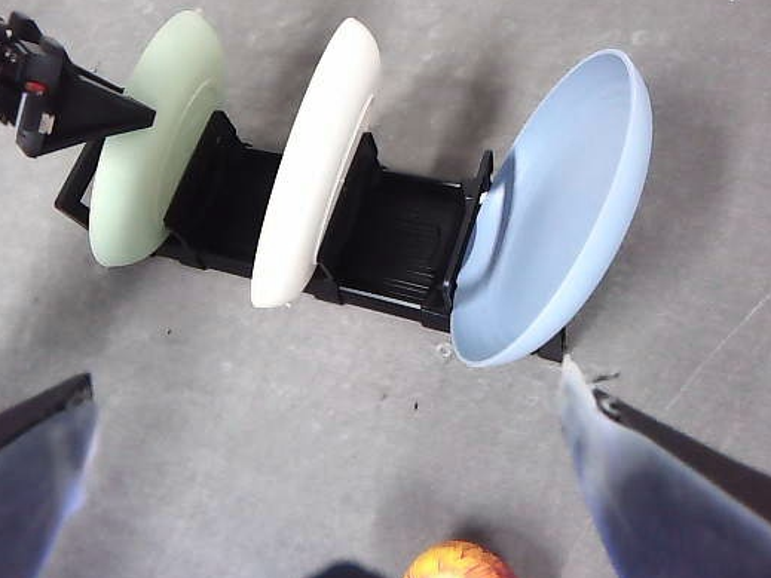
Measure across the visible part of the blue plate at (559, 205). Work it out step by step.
Real size ≈ 17.4 cm
Opposite edges: (475, 366), (634, 66)
Apparent size = sqrt((634 - 475)^2 + (366 - 66)^2) = 340 px
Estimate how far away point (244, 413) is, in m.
0.51
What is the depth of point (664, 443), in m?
0.10
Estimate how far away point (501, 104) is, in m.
0.55
